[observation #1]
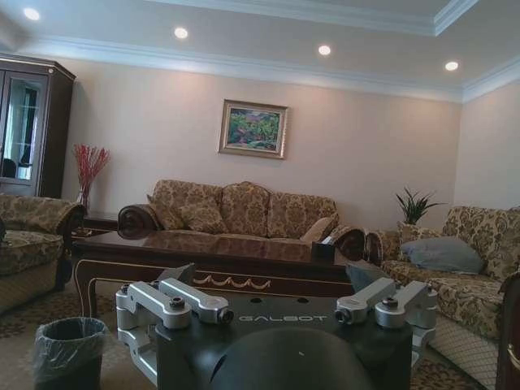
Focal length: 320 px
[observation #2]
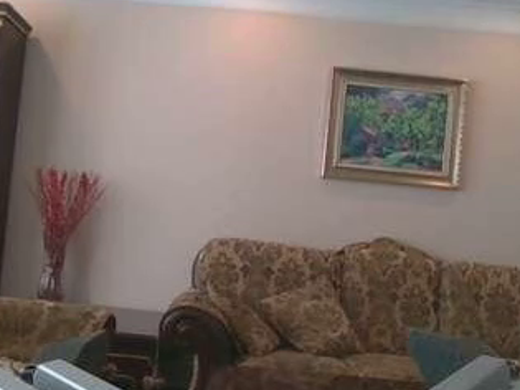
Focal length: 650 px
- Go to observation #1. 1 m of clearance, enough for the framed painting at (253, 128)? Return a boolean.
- True
